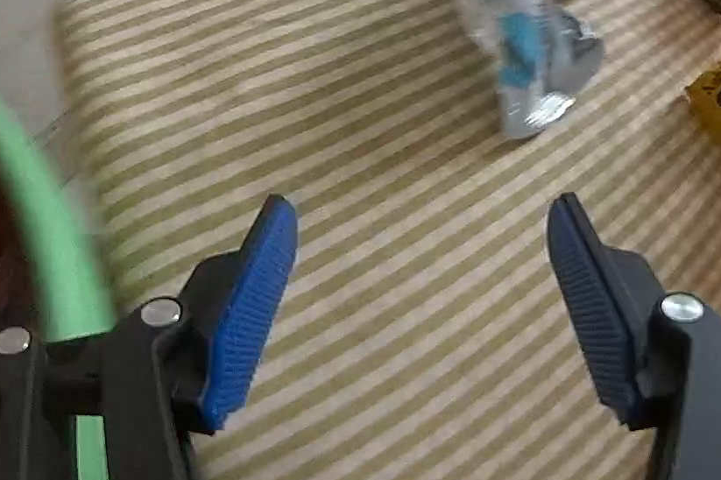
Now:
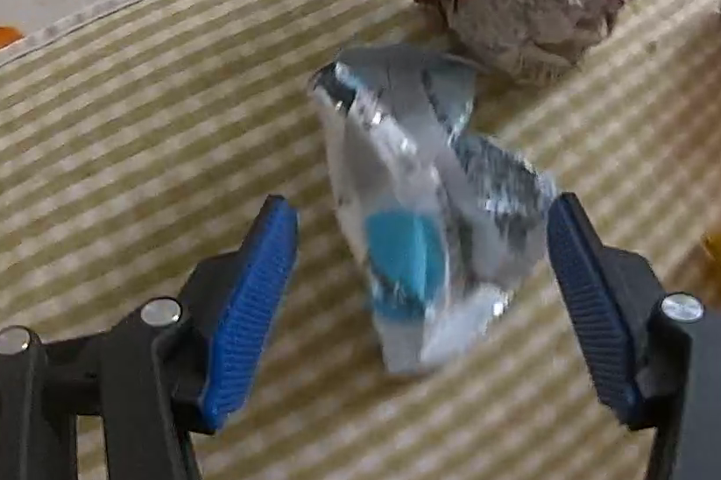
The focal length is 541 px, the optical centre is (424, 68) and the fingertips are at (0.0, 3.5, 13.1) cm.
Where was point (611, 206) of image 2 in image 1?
[622, 63]
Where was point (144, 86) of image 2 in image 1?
out of view
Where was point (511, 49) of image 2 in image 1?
out of view
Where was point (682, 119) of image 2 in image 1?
[662, 24]
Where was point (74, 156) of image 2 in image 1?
[271, 12]
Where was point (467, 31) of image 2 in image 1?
out of view
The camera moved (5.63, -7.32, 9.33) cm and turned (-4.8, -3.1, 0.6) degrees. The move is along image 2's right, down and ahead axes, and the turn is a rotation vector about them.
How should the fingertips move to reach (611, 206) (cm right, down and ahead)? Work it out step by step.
In image 1: (622, 63)
Lens distortion: large, but it mostly cancels out here
Corrected for the turn = (622, 63) rotated by (4.8, 3.1, -0.6) degrees = (657, 15)
Disparity in y = 15 − 206 = -191 px
Pixels from centre = 15 − 68 = -53 px
Depth = (focal length × move down − pixels from centre × move ahead) ÷ disparity = (541 × (-7.32) − (-53) × 9.33) ÷ (-191) = (-3960.12 − (-494.49)) ÷ (-191) = -3465.63 ÷ (-191) = 18.1 cm
Right of the camera ≈ 6.7 cm
Down from the camera ≈ 5.0 cm
Offset = (right, down, depth) − fingertips = (6.7, 5.0, 18.1) − (0.0, 3.5, 13.1) = (6.7, 1.5, 5.0) cm
Between the fingers? no
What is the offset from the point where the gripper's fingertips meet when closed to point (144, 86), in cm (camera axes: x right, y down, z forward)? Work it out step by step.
In image 1: out of view, so can't triangulate
Estimated depth ≈ 16.4 cm
Right of the camera ≈ -9.4 cm
Down from the camera ≈ 0.6 cm
Offset = (right, down, depth) − fingertips = (-9.4, 0.6, 16.4) − (0.0, 3.5, 13.1) = (-9.4, -2.9, 3.3) cm
Between the fingers? no
